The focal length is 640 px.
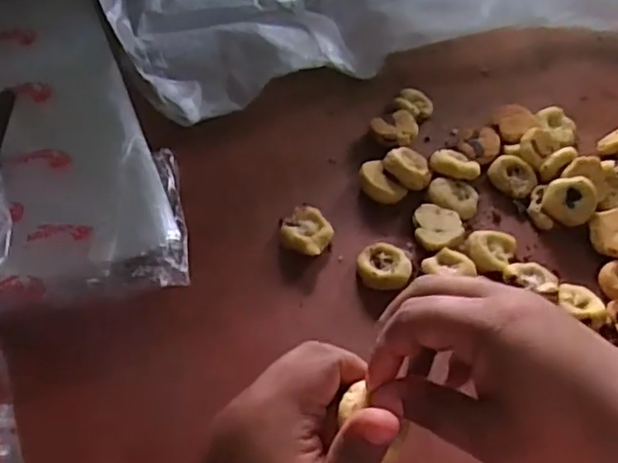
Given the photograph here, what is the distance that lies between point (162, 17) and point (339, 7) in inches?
6.68

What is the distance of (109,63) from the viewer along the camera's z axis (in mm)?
550

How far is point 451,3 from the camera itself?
58.3 cm

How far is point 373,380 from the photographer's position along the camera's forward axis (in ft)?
0.977

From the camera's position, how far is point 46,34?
552 millimetres

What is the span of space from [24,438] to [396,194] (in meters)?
0.305

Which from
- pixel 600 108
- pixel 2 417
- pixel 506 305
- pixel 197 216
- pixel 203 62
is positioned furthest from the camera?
pixel 600 108

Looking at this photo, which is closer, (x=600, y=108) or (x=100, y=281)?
(x=100, y=281)

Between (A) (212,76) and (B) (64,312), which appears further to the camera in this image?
(A) (212,76)

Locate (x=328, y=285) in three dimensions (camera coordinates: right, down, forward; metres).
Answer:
(0.014, 0.039, 0.464)

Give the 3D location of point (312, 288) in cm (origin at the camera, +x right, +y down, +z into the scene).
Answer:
(0.3, 4.1, 46.1)

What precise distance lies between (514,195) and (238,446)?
1.077ft

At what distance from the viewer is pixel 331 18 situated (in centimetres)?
59.4

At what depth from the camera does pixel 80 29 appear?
1.826ft

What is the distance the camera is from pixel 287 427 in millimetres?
290

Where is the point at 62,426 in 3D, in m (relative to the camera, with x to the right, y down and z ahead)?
(-0.148, 0.117, 0.382)

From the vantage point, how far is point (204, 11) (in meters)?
0.536

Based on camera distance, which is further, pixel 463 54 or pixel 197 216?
pixel 463 54

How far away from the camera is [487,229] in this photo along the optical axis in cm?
50.5

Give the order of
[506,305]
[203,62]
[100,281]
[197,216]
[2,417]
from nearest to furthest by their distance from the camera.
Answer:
[506,305] → [2,417] → [100,281] → [197,216] → [203,62]

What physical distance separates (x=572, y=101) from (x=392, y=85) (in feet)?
0.573

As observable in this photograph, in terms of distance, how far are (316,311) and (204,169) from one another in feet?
0.480

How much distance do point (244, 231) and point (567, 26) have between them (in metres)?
0.413
